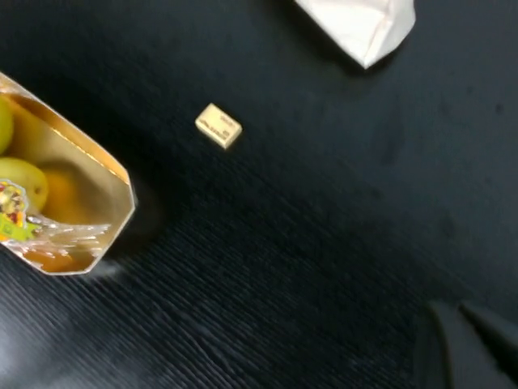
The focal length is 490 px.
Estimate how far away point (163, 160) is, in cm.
42.3
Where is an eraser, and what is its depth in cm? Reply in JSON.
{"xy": [214, 123], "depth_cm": 42.7}
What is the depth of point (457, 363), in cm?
8.2
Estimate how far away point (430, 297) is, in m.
0.399
